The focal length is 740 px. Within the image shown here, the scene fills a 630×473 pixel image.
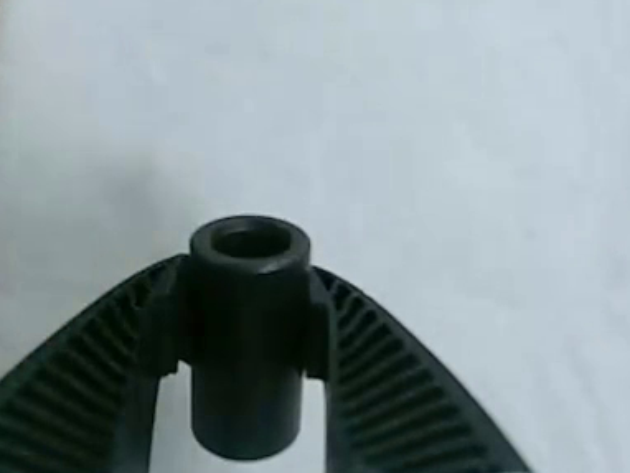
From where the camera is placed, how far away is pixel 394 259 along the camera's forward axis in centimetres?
16.4

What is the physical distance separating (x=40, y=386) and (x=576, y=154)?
0.12 m

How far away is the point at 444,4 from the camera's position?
172 mm

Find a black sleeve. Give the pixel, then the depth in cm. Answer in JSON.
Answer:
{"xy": [246, 369], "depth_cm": 12.3}

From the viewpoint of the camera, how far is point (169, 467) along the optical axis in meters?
0.16

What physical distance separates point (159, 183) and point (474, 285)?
0.07m

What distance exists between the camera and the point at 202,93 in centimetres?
16.6

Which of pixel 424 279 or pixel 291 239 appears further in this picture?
pixel 424 279

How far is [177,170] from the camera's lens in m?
0.16

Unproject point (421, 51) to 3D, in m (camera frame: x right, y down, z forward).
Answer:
(0.025, -0.043, 0.170)

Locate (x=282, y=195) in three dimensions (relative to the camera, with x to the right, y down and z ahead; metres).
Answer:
(-0.007, -0.009, 0.164)

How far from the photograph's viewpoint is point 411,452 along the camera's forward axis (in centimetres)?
9.0

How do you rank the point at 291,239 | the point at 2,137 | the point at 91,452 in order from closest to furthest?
the point at 91,452
the point at 291,239
the point at 2,137

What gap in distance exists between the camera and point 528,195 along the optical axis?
0.550 ft

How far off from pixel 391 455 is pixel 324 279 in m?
0.05

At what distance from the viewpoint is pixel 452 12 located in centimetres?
17.2

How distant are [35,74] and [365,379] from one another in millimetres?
109
